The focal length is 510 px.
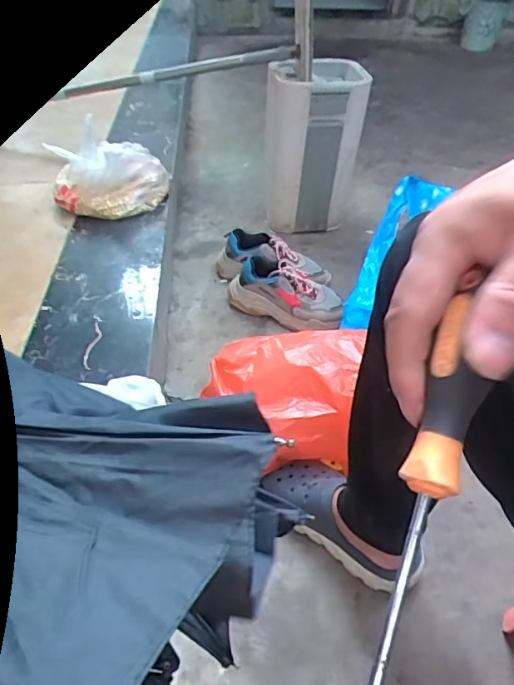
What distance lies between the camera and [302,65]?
1758mm

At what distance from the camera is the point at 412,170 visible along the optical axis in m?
1.94

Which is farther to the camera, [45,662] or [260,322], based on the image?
[260,322]

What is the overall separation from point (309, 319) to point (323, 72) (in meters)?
1.10

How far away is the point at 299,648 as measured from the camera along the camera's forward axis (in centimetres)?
67.2

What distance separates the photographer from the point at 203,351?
1.11 m

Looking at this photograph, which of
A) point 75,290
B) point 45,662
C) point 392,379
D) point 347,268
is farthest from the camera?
point 347,268

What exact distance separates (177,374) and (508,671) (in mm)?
730

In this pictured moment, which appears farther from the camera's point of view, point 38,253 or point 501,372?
point 38,253

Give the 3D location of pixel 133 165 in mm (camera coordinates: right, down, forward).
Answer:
(-333, -478, 1378)

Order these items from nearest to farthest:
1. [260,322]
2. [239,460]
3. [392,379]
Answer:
[239,460] → [392,379] → [260,322]

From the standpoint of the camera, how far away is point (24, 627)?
129 mm

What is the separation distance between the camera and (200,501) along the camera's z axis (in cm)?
17.8

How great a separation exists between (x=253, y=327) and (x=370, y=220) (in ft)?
2.05

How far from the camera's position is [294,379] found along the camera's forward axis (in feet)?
2.60

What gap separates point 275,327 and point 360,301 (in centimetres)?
22.6

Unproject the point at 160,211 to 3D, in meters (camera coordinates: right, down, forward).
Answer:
(-0.248, -0.335, 1.307)

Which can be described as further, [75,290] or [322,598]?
[75,290]

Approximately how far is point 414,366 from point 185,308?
1075mm

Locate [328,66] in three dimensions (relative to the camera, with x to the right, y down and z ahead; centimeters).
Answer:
(24.5, -94.1, 174.0)

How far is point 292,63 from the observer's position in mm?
1724

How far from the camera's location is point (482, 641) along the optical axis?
67.9 cm

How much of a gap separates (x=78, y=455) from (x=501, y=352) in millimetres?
161
